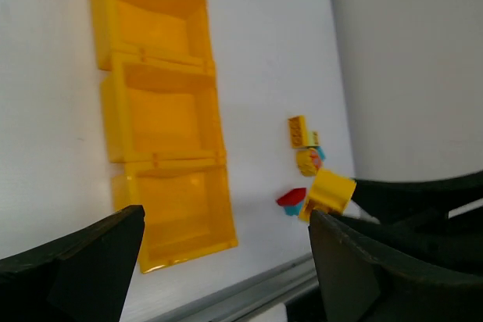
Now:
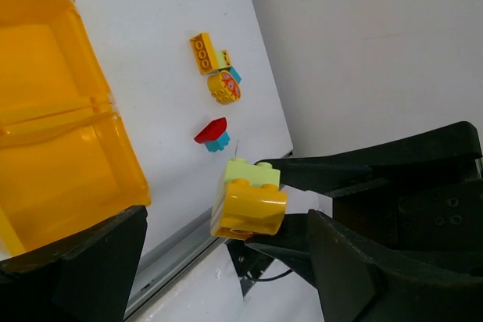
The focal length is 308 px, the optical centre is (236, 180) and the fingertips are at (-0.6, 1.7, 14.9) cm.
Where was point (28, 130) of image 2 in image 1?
[171, 167]
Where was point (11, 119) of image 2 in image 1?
[163, 157]
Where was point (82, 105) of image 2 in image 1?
[208, 155]
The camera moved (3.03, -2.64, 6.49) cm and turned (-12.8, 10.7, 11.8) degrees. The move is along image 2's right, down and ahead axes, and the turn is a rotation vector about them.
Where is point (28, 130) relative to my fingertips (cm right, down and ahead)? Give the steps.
In image 1: (171, 167)
Lens distortion: small
Without the rotation = (171, 167) rotated by (12.8, -10.7, -11.8) degrees = (96, 115)
Disparity in x = 96 − 28 = 68 px
Pixels from centre = 96 − 236 = -140 px
Depth = (focal length × move right − pixels from centre × move ahead) / disparity = (308 × 3.03 − (-140) × 6.49) / 68 = (933.24 − (-908.6)) / 68 = 1841.84 / 68 = 27.1 cm
Right of the camera ≈ -18.6 cm
Down from the camera ≈ -4.4 cm
Offset = (right, down, depth) − fingertips = (-18.6, -4.4, 27.1) − (-0.6, 1.7, 14.9) = (-18.0, -6.1, 12.2) cm
Would the fingertips close on that exact spot? no
